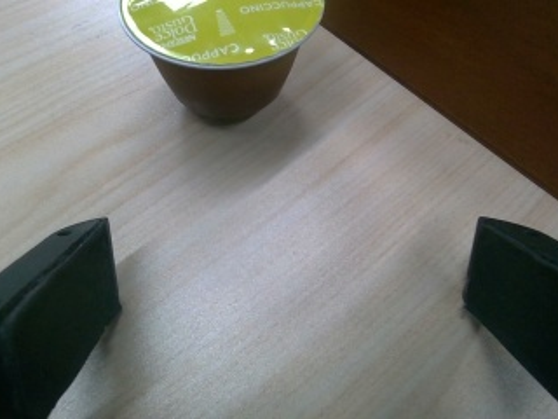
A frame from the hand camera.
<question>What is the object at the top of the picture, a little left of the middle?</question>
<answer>It is a cappuccino coffee capsule.</answer>
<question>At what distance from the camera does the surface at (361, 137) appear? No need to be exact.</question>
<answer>13 cm</answer>
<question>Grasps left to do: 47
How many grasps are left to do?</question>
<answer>47 grasps</answer>
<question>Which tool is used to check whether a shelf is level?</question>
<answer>A spirit level</answer>
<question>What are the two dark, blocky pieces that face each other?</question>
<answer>Gripper fingers</answer>
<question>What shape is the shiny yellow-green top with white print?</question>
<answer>Round</answer>
